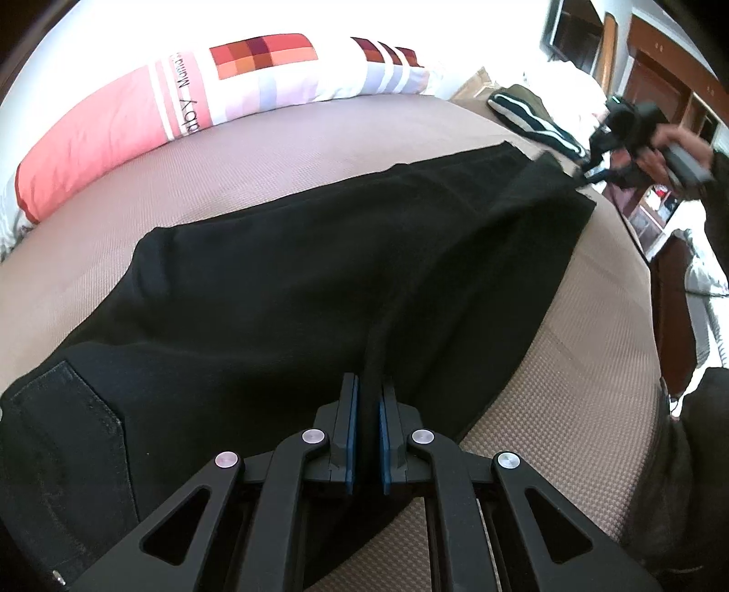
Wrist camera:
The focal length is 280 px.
Prompt: dark striped garment visible?
Response: yes

Prompt: Looking at this photo, what's the depth of the point at (x=432, y=165) (millimeters)? Number only.
Response: 275

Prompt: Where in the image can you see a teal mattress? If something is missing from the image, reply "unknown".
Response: unknown

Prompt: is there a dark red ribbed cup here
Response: no

Prompt: which one is more distant the point at (x=433, y=481) or the tan mattress at (x=274, y=141)
If something is missing from the image, reply "unknown".
Response: tan mattress at (x=274, y=141)

